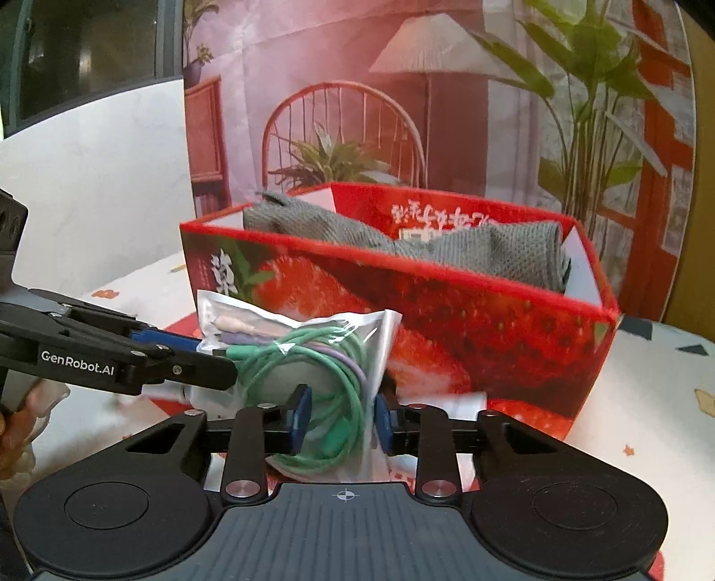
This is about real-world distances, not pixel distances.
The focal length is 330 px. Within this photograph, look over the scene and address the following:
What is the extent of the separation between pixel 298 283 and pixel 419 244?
132mm

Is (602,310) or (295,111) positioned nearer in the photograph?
(602,310)

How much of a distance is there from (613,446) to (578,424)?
37mm

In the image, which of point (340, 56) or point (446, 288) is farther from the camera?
point (340, 56)

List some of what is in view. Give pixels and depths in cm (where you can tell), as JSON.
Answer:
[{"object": "green cable coil", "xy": [313, 380]}, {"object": "grey knitted cloth", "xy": [446, 242], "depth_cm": 25.7}, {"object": "backdrop", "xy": [401, 90], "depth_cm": 50.4}]

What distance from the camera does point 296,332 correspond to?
153 mm

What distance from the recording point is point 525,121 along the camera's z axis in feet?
1.38

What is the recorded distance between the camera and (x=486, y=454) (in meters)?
0.07

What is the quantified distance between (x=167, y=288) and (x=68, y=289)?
977mm

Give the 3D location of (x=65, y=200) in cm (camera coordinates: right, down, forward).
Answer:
(-102.0, -41.2, 86.0)

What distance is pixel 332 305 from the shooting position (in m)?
0.19

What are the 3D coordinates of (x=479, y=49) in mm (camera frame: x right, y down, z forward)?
(230, -441, 394)

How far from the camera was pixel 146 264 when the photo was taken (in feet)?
3.65

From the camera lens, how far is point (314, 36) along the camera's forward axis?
0.52 m

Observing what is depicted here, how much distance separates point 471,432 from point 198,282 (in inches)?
9.73

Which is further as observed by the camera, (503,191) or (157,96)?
(157,96)

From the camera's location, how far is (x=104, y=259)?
102.5 cm

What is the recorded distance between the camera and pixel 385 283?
6.32 inches
